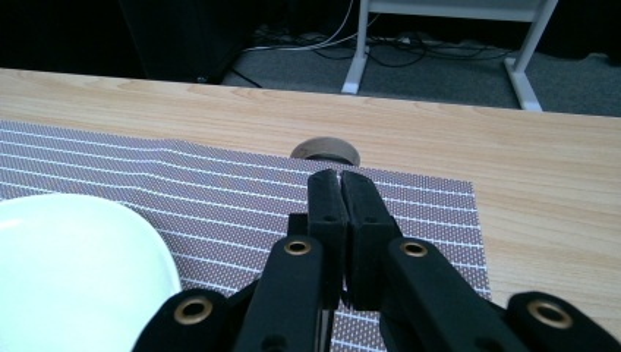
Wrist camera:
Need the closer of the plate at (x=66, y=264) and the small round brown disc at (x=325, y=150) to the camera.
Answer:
The plate is closer to the camera.
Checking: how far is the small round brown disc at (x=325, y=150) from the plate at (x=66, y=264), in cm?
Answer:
Roughly 17.3 cm.
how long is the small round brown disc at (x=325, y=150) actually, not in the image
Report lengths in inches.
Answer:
Somewhere around 1.8 in.
